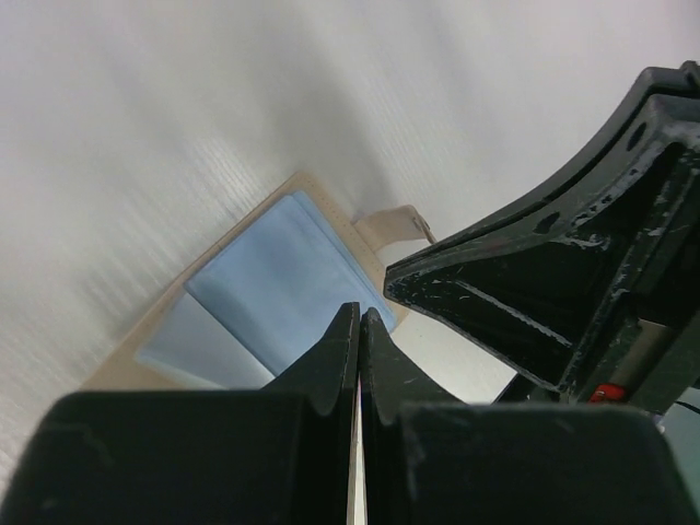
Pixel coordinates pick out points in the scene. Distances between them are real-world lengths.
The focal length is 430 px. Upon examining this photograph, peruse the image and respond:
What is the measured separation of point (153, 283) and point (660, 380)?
190 millimetres

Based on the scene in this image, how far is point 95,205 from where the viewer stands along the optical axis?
0.571 feet

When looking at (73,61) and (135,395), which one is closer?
(135,395)

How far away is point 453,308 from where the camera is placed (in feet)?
0.572

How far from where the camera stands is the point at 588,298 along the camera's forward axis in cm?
13.9

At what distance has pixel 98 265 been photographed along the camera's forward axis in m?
0.176

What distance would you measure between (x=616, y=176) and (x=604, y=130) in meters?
0.040

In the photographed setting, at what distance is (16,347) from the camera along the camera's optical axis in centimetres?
16.5

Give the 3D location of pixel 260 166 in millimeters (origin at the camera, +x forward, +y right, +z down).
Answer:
(206, -46, -46)

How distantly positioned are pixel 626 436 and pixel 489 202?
0.261 metres

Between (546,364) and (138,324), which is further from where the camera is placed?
(138,324)

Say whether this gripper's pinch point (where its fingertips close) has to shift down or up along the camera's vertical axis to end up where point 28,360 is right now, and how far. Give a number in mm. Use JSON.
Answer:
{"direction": "down", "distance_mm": 19}

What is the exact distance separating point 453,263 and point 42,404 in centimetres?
17.3

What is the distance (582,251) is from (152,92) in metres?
0.179

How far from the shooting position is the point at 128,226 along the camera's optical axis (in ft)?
0.592

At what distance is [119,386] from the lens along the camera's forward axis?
18.2 cm

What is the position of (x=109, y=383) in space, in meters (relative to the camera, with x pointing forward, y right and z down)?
(0.180, -0.105, 0.051)

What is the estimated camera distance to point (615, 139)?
127mm

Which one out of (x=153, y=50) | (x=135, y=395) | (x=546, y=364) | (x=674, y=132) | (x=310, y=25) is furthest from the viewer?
(x=310, y=25)

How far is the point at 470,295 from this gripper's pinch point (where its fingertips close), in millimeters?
48

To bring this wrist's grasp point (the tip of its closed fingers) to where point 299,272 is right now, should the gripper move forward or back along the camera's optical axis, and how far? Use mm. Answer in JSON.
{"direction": "forward", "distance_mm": 65}

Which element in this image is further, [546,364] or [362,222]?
[362,222]

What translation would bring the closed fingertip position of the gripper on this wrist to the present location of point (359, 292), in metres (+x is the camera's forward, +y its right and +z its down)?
(0.083, 0.001, -0.003)

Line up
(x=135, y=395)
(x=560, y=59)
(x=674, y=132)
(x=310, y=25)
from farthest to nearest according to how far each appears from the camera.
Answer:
1. (x=560, y=59)
2. (x=310, y=25)
3. (x=674, y=132)
4. (x=135, y=395)

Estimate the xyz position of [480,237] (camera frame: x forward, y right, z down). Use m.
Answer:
(0.155, 0.045, -0.009)

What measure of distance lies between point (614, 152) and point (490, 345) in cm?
8.3

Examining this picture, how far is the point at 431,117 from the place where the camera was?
0.825 ft
